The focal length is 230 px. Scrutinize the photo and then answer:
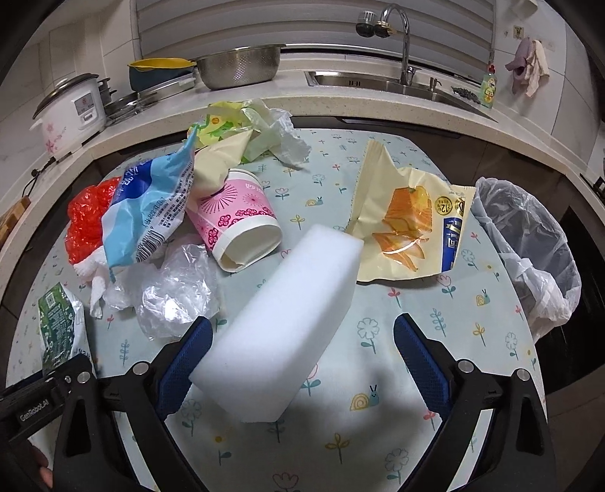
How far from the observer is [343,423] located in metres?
0.115

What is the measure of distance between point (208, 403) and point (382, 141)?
1.428 feet

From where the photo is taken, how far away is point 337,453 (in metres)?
0.102

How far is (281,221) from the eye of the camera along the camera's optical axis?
23.0 centimetres

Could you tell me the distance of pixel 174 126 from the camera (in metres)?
0.373

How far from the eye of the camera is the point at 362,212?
0.519 ft

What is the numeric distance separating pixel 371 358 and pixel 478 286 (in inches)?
4.92

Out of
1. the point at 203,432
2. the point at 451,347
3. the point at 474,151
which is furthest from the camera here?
the point at 474,151

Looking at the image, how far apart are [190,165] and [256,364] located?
0.434 ft

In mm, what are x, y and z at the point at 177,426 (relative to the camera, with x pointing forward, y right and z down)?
(109, -85, 115)

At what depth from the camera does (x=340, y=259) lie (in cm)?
10.9

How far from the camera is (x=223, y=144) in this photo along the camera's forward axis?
226 mm

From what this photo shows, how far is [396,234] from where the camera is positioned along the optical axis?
0.169 meters

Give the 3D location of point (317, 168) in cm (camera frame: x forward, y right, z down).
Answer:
(29.6, 1.7, -11.3)

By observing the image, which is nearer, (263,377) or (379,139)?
(263,377)

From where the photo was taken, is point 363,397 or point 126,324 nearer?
point 363,397

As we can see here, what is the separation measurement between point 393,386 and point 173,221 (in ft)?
0.607
